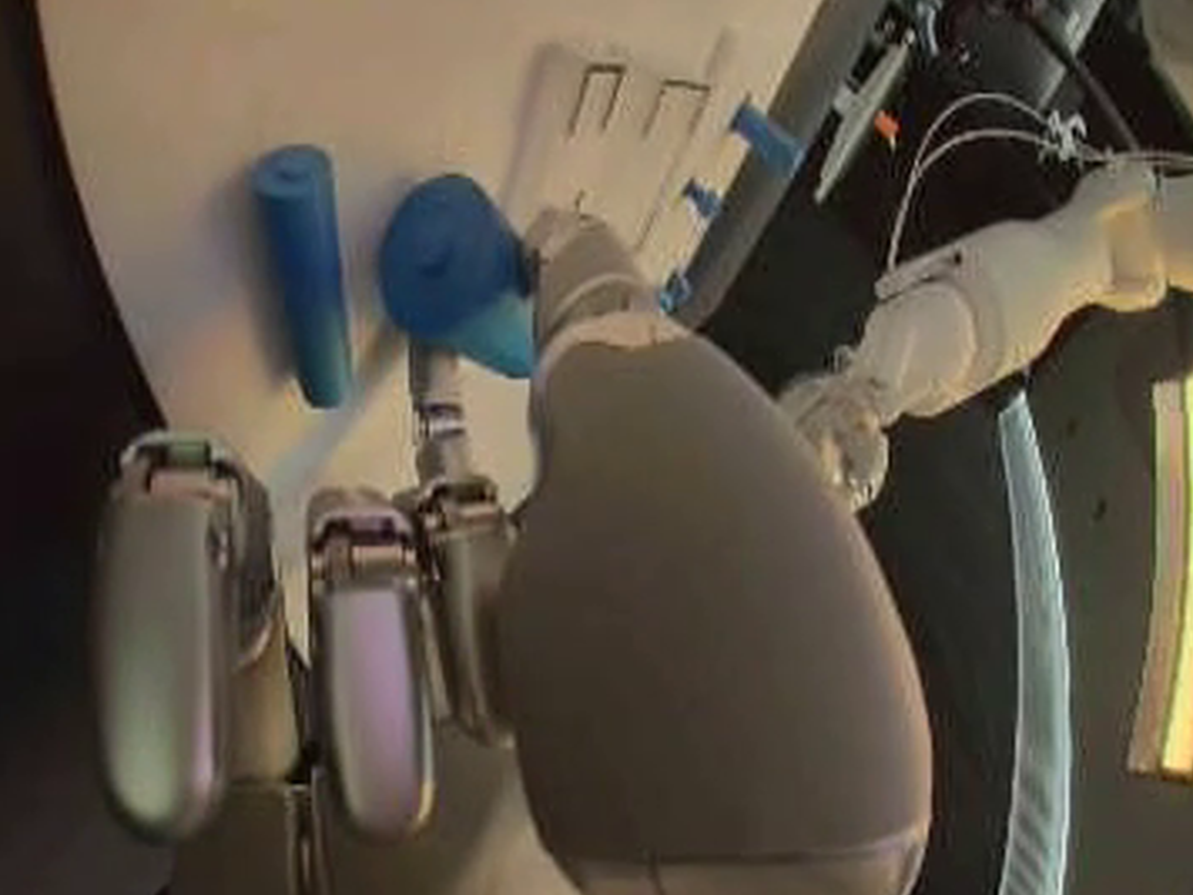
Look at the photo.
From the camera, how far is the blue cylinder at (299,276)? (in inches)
3.1 inches

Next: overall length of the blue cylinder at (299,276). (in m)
0.050 meters

